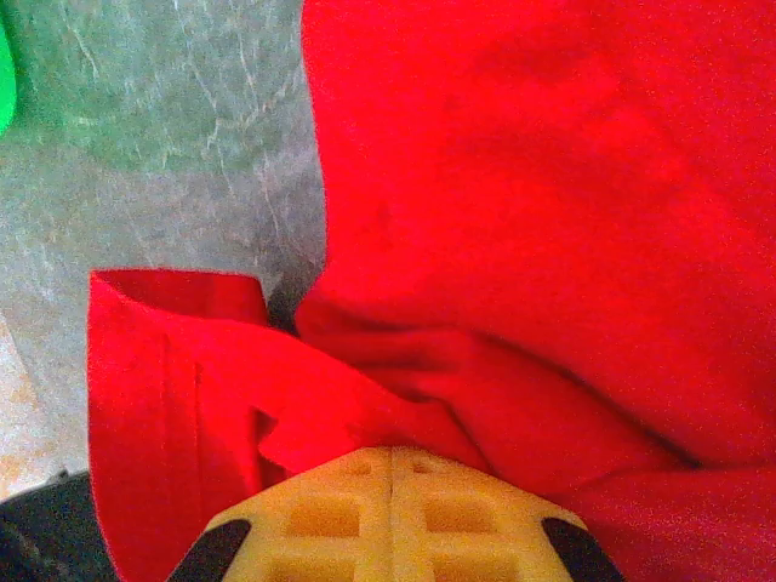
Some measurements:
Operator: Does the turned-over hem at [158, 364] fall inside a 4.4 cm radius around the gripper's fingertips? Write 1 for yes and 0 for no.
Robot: 0
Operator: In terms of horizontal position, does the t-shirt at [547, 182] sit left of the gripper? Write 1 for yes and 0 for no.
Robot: 0
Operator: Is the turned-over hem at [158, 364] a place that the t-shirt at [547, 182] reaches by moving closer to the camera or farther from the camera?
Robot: farther
